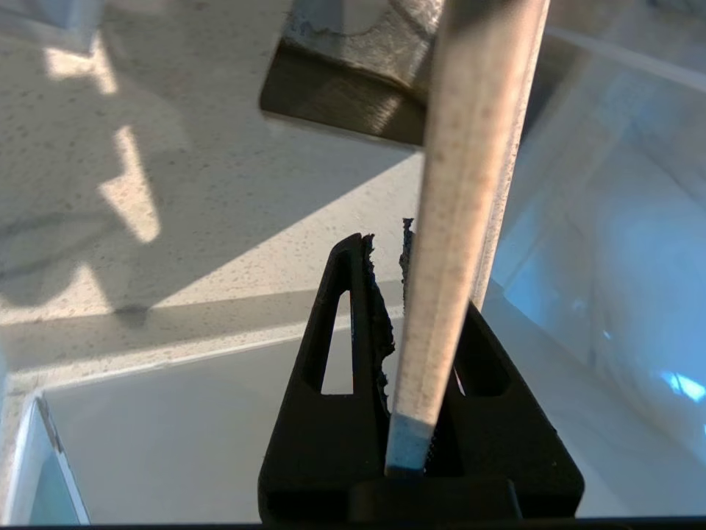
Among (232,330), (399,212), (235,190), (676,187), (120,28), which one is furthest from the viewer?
(676,187)

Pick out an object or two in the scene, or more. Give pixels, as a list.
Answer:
- board (464,183)

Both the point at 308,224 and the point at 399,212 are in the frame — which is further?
the point at 399,212

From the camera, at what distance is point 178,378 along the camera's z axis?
34.6cm

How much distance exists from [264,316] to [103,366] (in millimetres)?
140

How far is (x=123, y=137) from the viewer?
25.5 cm

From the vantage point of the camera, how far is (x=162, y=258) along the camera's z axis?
32.3 centimetres

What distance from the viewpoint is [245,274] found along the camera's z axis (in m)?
0.39

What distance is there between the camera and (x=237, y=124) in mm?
296

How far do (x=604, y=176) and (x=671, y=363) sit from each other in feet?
0.84

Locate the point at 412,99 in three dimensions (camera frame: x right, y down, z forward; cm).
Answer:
(8.4, -23.9, 68.7)

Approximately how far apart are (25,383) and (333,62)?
1.543 feet

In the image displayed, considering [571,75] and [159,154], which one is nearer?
[159,154]

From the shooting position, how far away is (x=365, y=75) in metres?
0.62

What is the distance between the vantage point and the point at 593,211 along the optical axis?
63.3 centimetres

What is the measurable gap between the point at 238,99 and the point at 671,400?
2.149 ft

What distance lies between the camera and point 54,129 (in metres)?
0.23

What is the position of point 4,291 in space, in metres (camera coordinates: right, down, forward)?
(-0.199, 0.015, 0.263)
